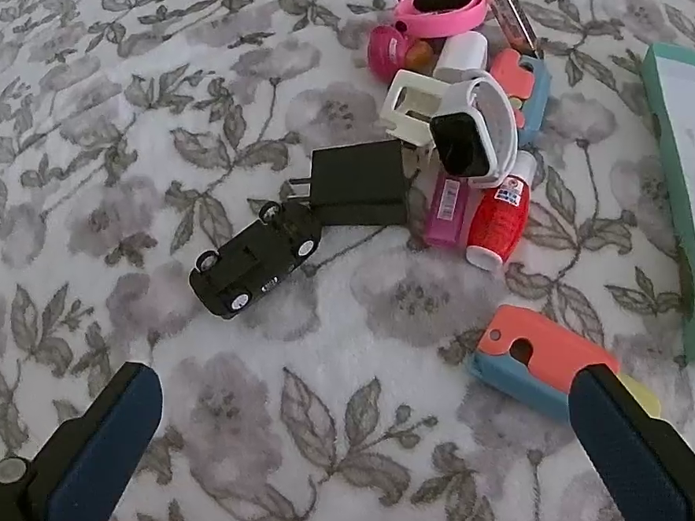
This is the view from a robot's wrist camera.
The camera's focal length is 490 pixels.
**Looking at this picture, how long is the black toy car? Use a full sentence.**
In the real world, the longest dimension of the black toy car is about 7.4 centimetres.

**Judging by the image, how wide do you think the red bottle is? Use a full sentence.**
A grasp on the red bottle requires a jaw opening of about 2.7 centimetres.

